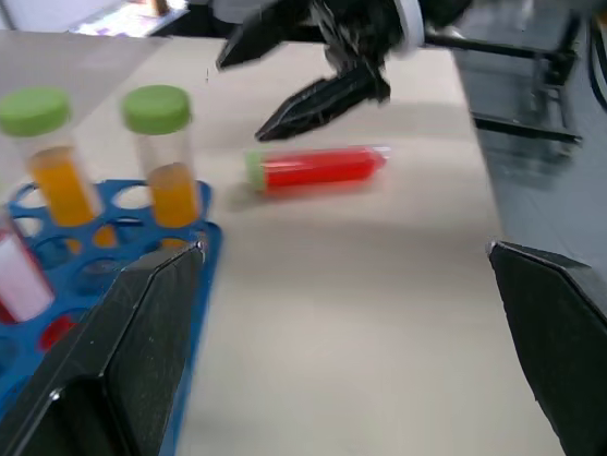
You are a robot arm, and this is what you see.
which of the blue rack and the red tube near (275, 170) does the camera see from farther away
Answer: The red tube
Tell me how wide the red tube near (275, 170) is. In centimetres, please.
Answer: 2.7 centimeters
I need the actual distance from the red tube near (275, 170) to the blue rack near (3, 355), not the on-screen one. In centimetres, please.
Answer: 20.7 centimeters
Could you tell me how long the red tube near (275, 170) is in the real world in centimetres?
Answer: 10.8 centimeters
